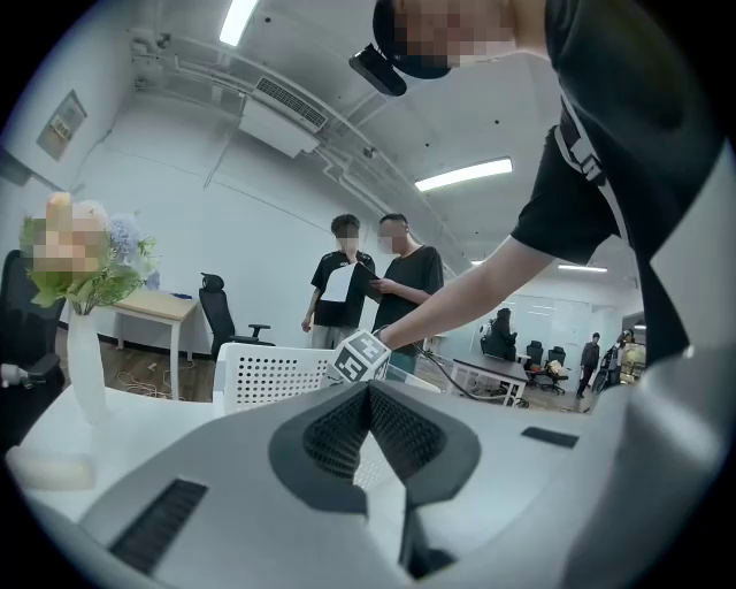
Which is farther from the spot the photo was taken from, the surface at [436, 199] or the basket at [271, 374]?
surface at [436, 199]
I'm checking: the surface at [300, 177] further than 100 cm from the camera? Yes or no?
yes
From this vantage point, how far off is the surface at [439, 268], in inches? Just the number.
37.9
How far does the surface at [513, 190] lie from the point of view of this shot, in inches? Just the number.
93.4
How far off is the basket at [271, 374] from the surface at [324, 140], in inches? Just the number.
105.0
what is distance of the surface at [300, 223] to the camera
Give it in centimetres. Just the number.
237.2
